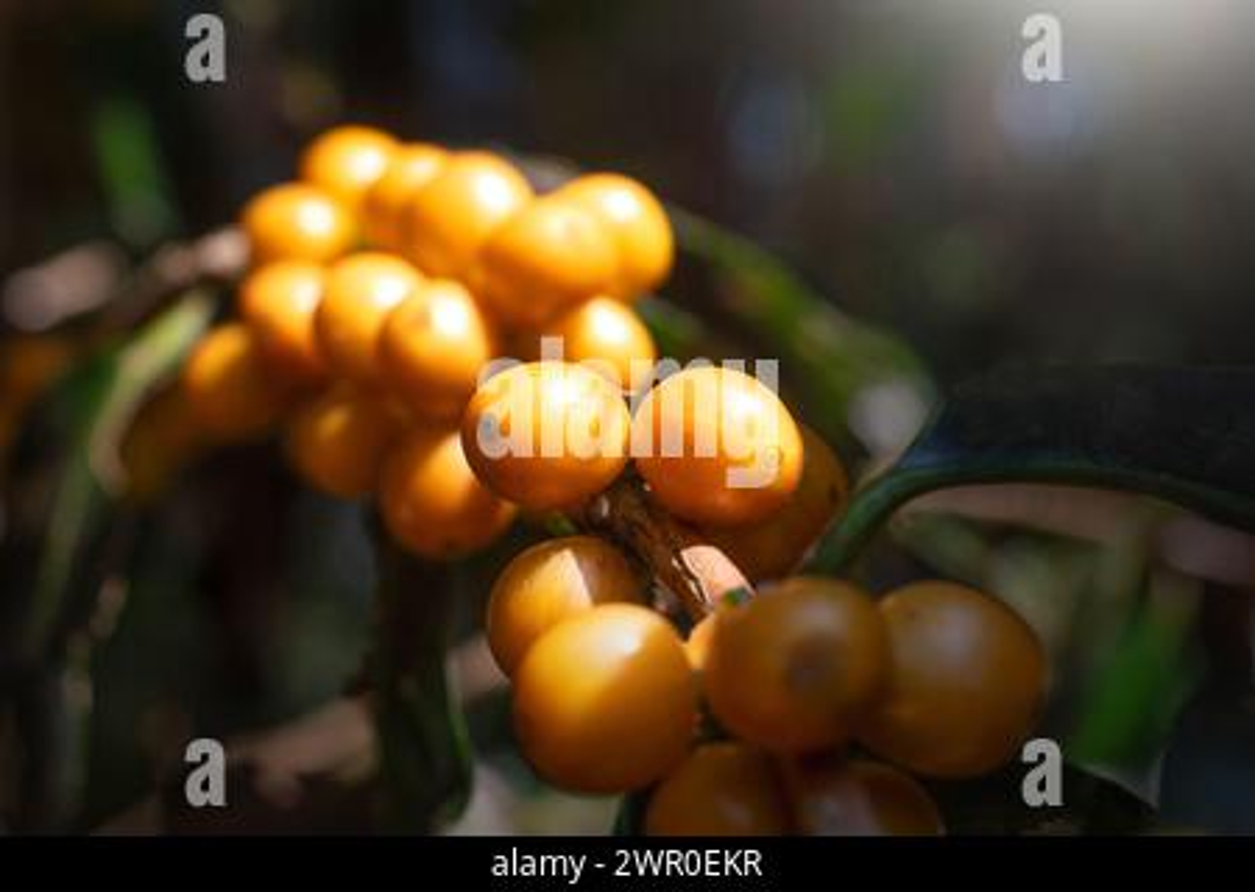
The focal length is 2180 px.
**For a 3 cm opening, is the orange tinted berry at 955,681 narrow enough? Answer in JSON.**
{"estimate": true}

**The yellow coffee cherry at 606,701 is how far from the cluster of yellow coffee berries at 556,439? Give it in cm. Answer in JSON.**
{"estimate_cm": 2.3}

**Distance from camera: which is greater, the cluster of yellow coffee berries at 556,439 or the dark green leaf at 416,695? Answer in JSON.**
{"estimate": "dark green leaf"}

